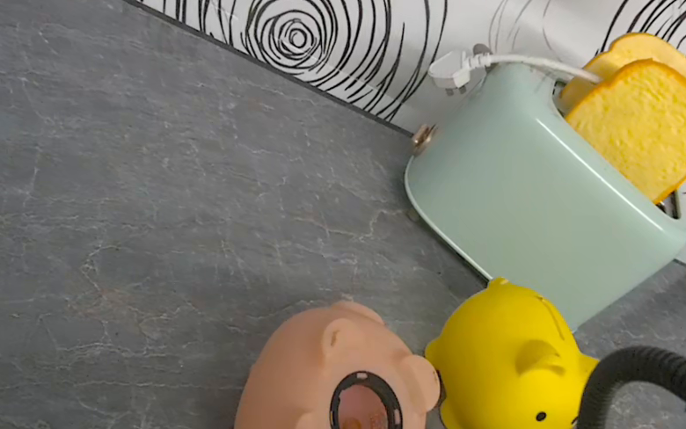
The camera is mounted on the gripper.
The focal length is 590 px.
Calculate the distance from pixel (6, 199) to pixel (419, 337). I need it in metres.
around 0.314 m
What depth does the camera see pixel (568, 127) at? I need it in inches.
around 18.9 in
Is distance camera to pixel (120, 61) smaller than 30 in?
yes
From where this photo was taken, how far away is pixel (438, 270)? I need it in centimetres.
around 55.9 cm
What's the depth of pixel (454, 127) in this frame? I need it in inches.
around 21.1 in
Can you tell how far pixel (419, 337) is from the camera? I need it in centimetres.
around 49.3 cm
